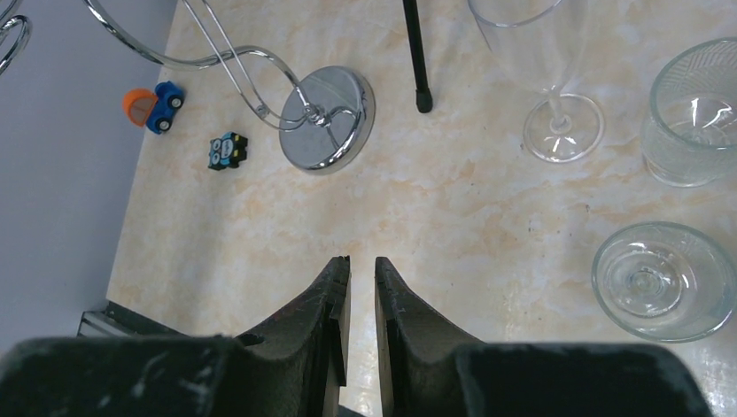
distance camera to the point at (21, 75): 25.6 inches
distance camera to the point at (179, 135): 27.7 inches
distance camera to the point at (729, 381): 10.6 inches
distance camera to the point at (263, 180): 22.1 inches
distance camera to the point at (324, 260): 18.8 inches
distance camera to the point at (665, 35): 13.0 inches
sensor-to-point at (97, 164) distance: 29.6 inches
